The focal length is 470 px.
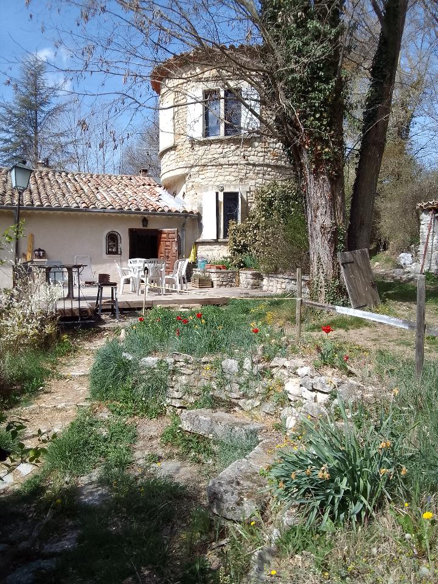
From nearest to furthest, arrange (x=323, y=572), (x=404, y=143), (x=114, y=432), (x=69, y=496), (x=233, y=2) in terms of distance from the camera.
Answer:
(x=323, y=572) → (x=69, y=496) → (x=114, y=432) → (x=233, y=2) → (x=404, y=143)

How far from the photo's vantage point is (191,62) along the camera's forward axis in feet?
28.6

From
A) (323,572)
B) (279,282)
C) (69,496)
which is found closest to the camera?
(323,572)

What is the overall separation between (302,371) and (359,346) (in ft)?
4.34

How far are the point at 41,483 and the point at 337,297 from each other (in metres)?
6.27

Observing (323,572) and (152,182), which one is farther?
(152,182)

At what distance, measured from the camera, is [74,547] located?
3.86 m

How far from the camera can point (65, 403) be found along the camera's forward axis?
673 cm

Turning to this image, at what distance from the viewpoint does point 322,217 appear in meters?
9.32

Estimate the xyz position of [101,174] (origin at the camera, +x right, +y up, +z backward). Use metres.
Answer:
(-4.70, 4.70, -18.88)

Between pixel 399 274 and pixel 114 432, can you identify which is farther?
pixel 399 274

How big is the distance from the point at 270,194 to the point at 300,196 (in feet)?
11.6

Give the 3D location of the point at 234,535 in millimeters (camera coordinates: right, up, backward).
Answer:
(113, -1775, -3449)

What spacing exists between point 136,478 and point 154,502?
627 mm

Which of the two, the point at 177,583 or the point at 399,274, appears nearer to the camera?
the point at 177,583

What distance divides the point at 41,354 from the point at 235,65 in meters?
6.47

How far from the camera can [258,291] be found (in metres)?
13.5

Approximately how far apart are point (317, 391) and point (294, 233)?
723cm

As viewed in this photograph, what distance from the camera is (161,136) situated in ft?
62.8

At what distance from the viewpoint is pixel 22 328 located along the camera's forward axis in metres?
8.03

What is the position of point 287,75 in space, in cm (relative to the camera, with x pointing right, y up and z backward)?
(134, 426, -927)

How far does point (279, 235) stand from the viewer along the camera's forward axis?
12.2 metres

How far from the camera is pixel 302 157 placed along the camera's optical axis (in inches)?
375
